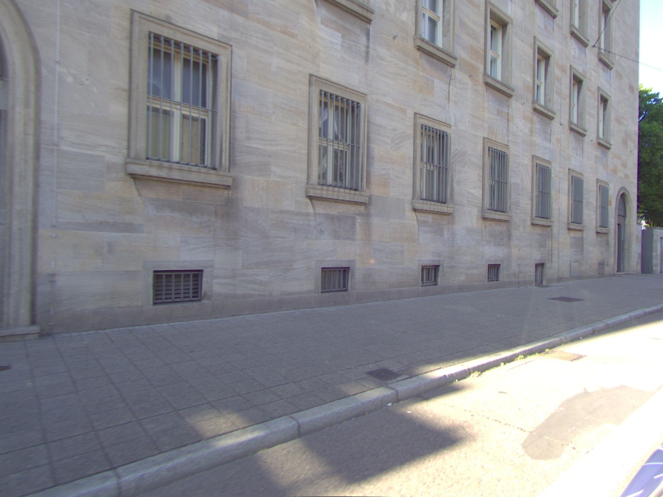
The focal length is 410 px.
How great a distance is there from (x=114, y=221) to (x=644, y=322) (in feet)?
34.3

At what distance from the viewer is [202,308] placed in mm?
7020

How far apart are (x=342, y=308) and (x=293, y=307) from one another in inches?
40.4

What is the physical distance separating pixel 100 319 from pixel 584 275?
18.6 meters

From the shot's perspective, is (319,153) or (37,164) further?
(319,153)

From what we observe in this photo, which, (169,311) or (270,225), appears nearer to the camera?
(169,311)

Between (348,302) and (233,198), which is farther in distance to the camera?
(348,302)

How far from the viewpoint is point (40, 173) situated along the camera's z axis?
561cm

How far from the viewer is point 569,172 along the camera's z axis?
16.8 metres

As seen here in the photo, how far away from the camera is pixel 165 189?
664 centimetres

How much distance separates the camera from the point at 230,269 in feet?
24.0

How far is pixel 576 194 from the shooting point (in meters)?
17.0

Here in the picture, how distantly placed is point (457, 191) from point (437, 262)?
7.06 ft

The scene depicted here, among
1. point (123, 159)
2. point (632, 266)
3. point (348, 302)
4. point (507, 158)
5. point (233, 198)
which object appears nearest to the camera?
point (123, 159)

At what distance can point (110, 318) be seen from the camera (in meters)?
6.15

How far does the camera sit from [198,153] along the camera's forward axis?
23.8 feet

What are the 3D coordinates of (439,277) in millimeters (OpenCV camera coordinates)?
(3002, 783, 11333)

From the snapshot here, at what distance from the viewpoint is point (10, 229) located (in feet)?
17.8

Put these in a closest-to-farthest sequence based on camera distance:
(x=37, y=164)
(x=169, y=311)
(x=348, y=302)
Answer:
(x=37, y=164) < (x=169, y=311) < (x=348, y=302)

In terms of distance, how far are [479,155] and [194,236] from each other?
29.9 feet

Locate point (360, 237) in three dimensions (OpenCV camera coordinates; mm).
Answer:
(654, -239, 9322)

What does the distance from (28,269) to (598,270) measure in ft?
70.0

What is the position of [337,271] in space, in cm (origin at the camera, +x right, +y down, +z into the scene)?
(12, 50, 915)
